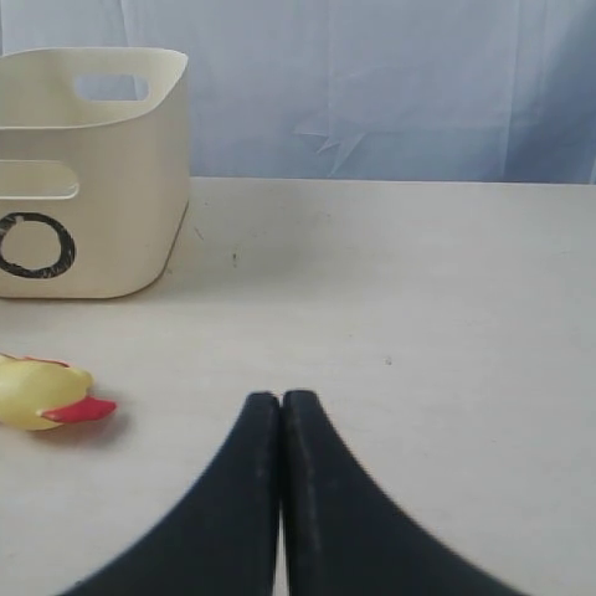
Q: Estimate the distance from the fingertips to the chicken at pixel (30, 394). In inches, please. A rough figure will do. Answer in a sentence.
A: Measured from the fingertips, the chicken at pixel (30, 394) is 11 in away.
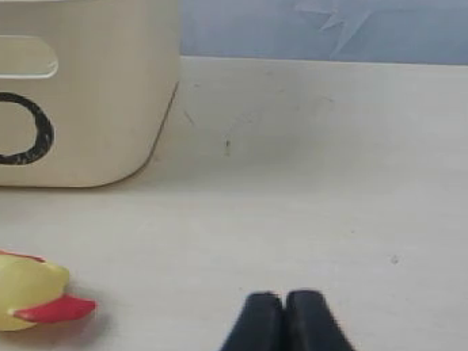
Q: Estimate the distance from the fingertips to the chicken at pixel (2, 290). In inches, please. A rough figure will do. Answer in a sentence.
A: Measured from the fingertips, the chicken at pixel (2, 290) is 11 in away.
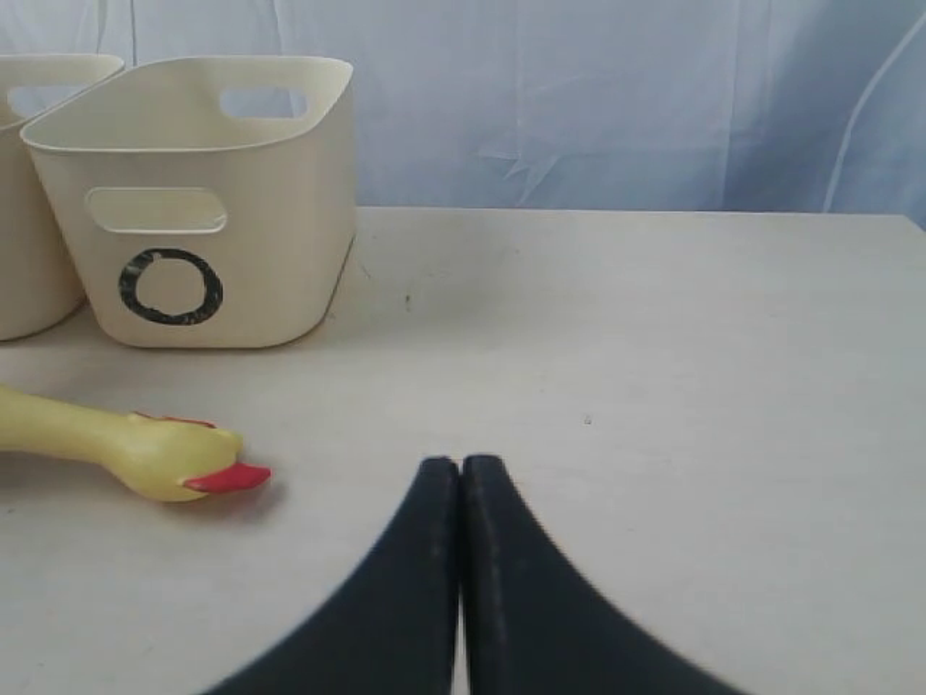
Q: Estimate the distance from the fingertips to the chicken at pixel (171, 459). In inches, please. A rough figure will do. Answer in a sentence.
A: Measured from the fingertips, the chicken at pixel (171, 459) is 11 in away.
